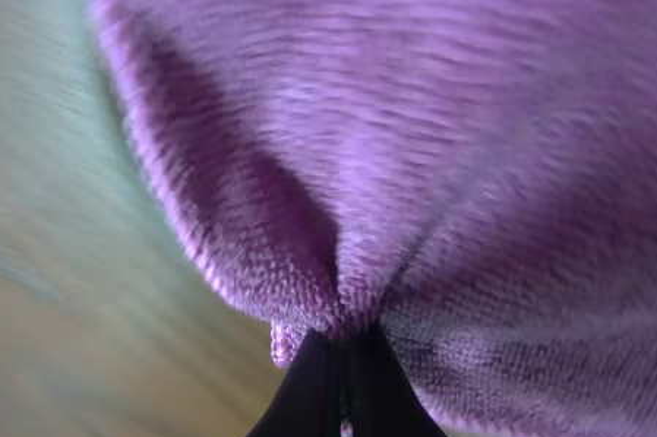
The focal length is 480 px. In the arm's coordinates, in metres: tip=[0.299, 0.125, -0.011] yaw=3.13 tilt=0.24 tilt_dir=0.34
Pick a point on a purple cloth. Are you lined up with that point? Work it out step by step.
Purple cloth: at (467, 108)
Where the gripper would land: (339, 337)
Error right in the image ≈ 0.018 m
Error up in the image ≈ 0.052 m
Image right, in the arm's axes = (cos(yaw), sin(yaw)) = (cos(3.13), sin(3.13)) = (-1.000, 0.012)
Image up, in the arm's axes = (-sin(yaw), cos(yaw)) = (-0.012, -1.000)
Move = error right · image right + error up · image up = 0.018 · (-1.000, 0.012) + 0.052 · (-0.012, -1.000) = (-0.019, -0.052) m
Target = tip + move = (0.299, 0.125) + (-0.019, -0.052) = (0.280, 0.073) m
Distance to move = √((-0.019)² + (-0.052)²) = 0.055 m
Lined up (within 0.02 m)? 0.055 ≥ 0.02, so no
